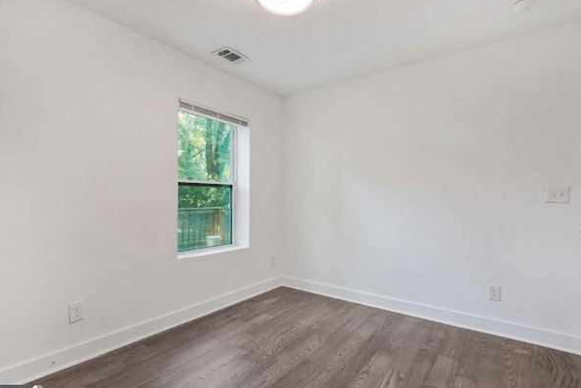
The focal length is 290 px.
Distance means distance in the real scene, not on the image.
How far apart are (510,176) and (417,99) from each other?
41.6 inches

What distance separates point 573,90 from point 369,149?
1613 mm

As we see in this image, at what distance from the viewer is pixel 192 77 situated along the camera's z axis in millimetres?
2742

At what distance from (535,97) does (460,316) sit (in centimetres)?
191

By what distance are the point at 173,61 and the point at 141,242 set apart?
5.19ft

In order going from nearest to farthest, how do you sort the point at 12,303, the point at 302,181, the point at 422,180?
the point at 12,303 → the point at 422,180 → the point at 302,181

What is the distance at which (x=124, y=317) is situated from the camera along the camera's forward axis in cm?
225

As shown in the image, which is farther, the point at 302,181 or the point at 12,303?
the point at 302,181

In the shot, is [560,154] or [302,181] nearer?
[560,154]

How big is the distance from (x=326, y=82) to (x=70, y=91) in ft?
7.75

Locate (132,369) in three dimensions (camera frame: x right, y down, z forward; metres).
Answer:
(-1.04, 1.16, 1.92)

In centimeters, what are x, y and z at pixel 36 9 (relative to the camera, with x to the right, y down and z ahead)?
(-159, -116, 187)

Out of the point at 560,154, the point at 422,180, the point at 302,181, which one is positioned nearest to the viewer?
the point at 560,154

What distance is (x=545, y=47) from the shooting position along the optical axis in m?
2.19

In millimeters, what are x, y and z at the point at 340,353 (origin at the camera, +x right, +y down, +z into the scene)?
(374, 1180, 2107)

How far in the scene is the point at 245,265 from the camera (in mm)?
3287

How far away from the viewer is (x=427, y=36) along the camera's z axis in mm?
2332

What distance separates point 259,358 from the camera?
2048 mm

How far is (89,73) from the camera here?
209 centimetres

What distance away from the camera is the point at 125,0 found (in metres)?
2.00

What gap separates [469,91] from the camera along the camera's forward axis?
2.49 metres

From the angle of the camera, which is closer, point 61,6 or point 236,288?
point 61,6

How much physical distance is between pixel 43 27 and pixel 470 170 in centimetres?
332
